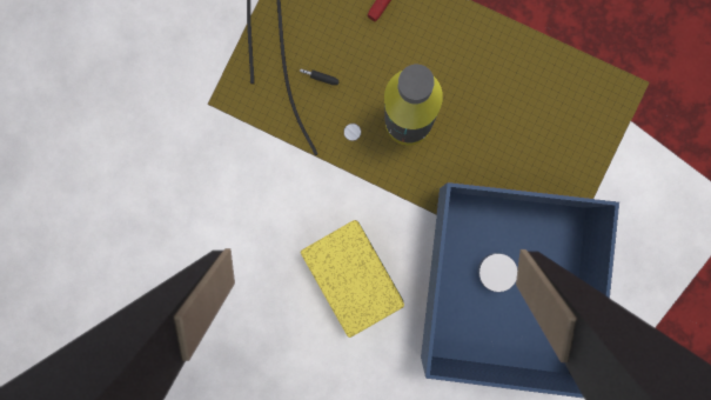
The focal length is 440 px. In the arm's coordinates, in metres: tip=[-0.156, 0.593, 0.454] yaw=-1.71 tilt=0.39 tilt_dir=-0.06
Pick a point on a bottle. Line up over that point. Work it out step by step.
Bottle: at (411, 104)
Going straight down, the gripper lands at: (385, 236)
Gap right in the image: about 0.024 m
Gap up in the image: about 0.118 m
Image right, in the arm's axes = (cos(yaw), sin(yaw)) = (cos(-1.71), sin(-1.71)) = (-0.139, -0.990)
Image up, in the arm's axes = (-sin(yaw), cos(yaw)) = (0.990, -0.139)
Move = gap right * image right + gap up * image up = 0.024 * (-0.139, -0.990) + 0.118 * (0.990, -0.139) = (0.113, -0.040) m
Target = tip + move = (-0.156, 0.593) + (0.113, -0.040) = (-0.043, 0.553) m
Length of the move = sqrt(0.113^2 + (-0.040)^2) = 0.120 m
Lined up already (within 0.02 m)? 0.120 >= 0.02, so no
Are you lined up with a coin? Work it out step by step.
Coin: at (351, 132)
Going straight down, the gripper lands at: (385, 236)
Gap right in the image: about -0.039 m
Gap up in the image: about 0.120 m
Image right, in the arm's axes = (cos(yaw), sin(yaw)) = (cos(-1.71), sin(-1.71)) = (-0.139, -0.990)
Image up, in the arm's axes = (-sin(yaw), cos(yaw)) = (0.990, -0.139)
Move = gap right * image right + gap up * image up = -0.039 * (-0.139, -0.990) + 0.120 * (0.990, -0.139) = (0.124, 0.022) m
Target = tip + move = (-0.156, 0.593) + (0.124, 0.022) = (-0.032, 0.615) m
Length of the move = sqrt(0.124^2 + 0.022^2) = 0.126 m
Lined up (within 0.02 m)? 0.126 >= 0.02, so no
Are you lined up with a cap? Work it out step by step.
Cap: at (497, 272)
Going straight down, the gripper lands at: (385, 236)
Gap right in the image: about 0.123 m
Gap up in the image: about -0.037 m
Image right, in the arm's axes = (cos(yaw), sin(yaw)) = (cos(-1.71), sin(-1.71)) = (-0.139, -0.990)
Image up, in the arm's axes = (-sin(yaw), cos(yaw)) = (0.990, -0.139)
Move = gap right * image right + gap up * image up = 0.123 * (-0.139, -0.990) + (-0.037) * (0.990, -0.139) = (-0.054, -0.117) m
Target = tip + move = (-0.156, 0.593) + (-0.054, -0.117) = (-0.210, 0.476) m
Length of the move = sqrt((-0.054)^2 + (-0.117)^2) = 0.129 m
Lined up (within 0.02 m)? 0.129 >= 0.02, so no
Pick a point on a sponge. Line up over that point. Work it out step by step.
Sponge: at (353, 278)
Going straight down, the gripper lands at: (385, 236)
Gap right in the image: about -0.034 m
Gap up in the image: about -0.044 m
Image right, in the arm's axes = (cos(yaw), sin(yaw)) = (cos(-1.71), sin(-1.71)) = (-0.139, -0.990)
Image up, in the arm's axes = (-sin(yaw), cos(yaw)) = (0.990, -0.139)
Move = gap right * image right + gap up * image up = -0.034 * (-0.139, -0.990) + (-0.044) * (0.990, -0.139) = (-0.039, 0.040) m
Target = tip + move = (-0.156, 0.593) + (-0.039, 0.040) = (-0.195, 0.633) m
Length of the move = sqrt((-0.039)^2 + 0.040^2) = 0.056 m
Lined up already (within 0.02 m)? 0.056 >= 0.02, so no
